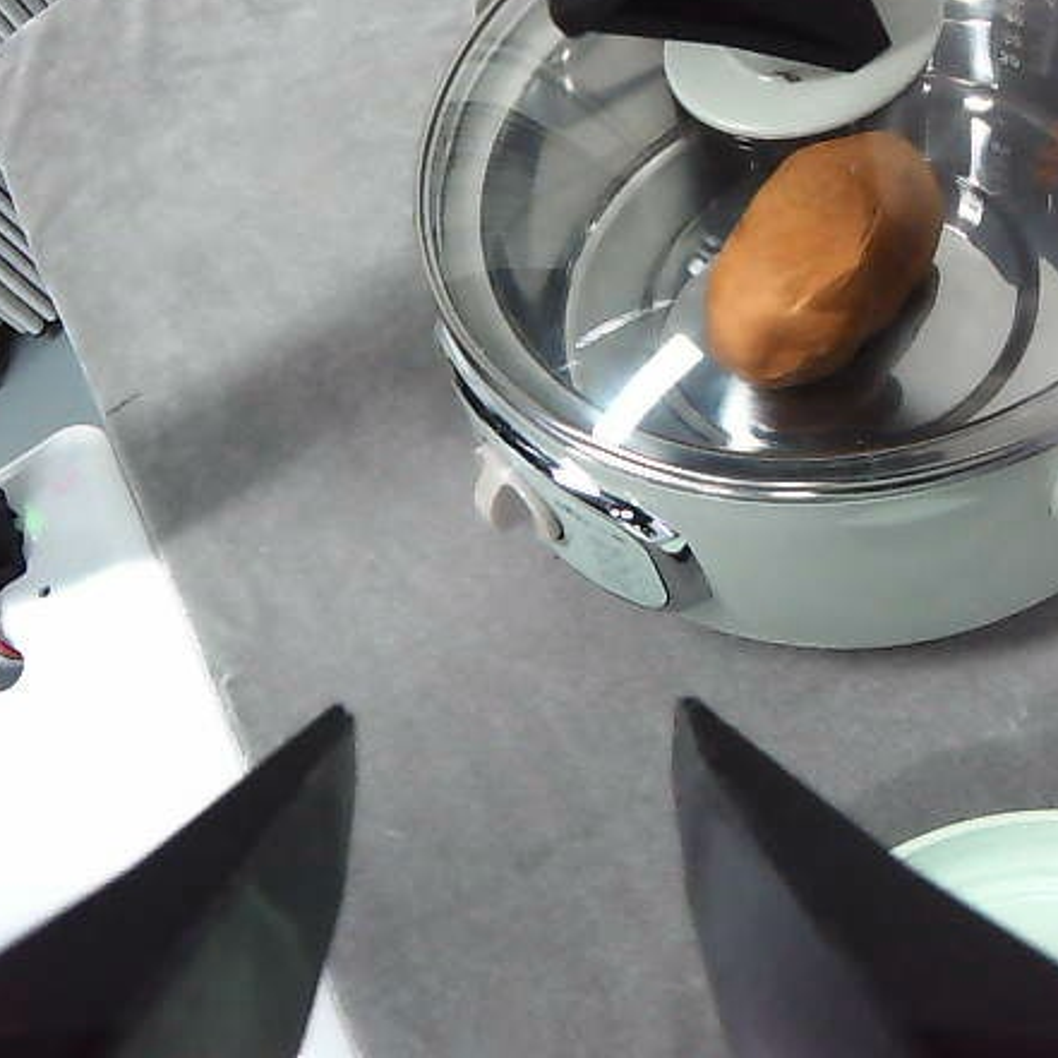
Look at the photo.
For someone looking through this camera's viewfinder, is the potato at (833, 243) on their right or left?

Right.

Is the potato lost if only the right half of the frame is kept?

No.

